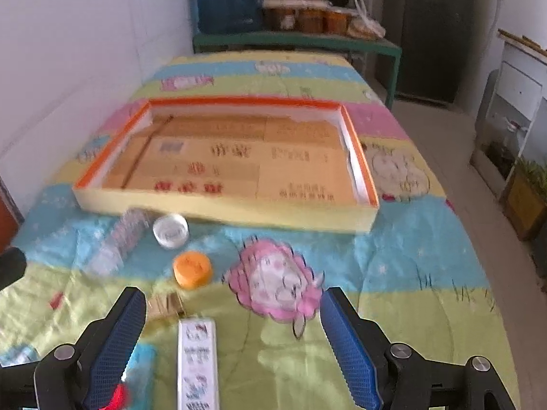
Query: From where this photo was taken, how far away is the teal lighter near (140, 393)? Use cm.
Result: 15.6 centimetres
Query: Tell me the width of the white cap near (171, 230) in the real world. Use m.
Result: 0.031 metres
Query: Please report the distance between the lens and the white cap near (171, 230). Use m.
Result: 0.260 metres
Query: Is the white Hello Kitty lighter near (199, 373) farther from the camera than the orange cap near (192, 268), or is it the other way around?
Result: The orange cap
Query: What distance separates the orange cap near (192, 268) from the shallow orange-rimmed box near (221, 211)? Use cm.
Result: 6.1 centimetres
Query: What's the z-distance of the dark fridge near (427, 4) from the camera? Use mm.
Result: 1285 millimetres
